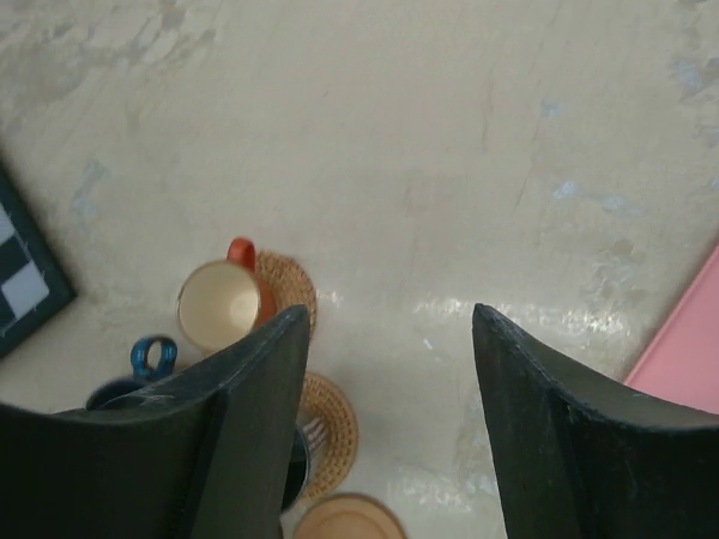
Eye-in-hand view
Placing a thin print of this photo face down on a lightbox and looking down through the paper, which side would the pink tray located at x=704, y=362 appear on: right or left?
left
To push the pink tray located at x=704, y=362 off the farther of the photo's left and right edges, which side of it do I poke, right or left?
right
